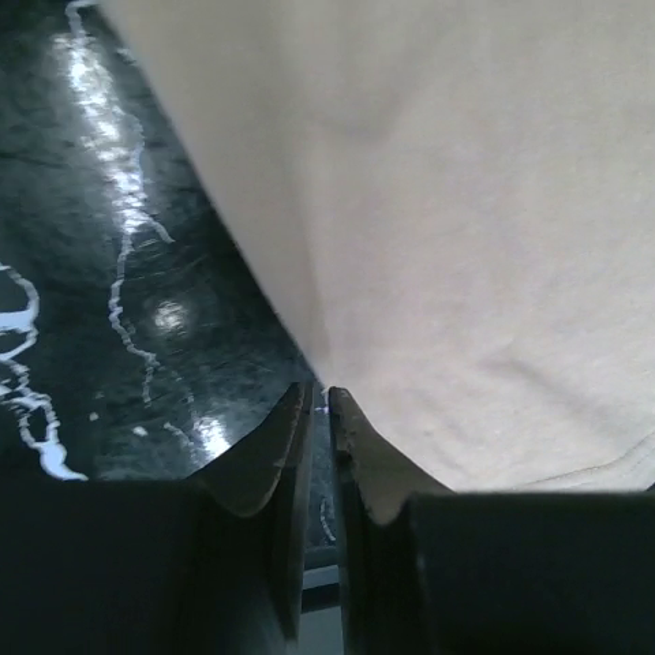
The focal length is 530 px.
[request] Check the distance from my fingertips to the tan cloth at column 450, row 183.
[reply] About 69 mm straight-line.
